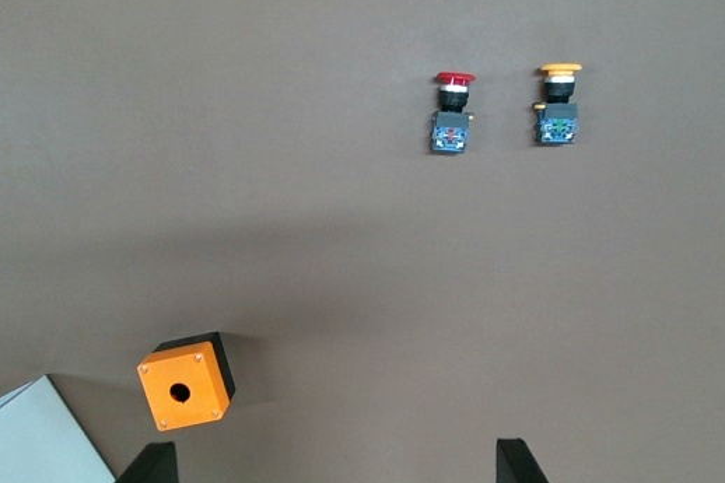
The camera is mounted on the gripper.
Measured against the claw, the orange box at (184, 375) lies left.
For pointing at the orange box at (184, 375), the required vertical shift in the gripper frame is down.
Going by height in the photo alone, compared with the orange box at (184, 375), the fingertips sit lower.
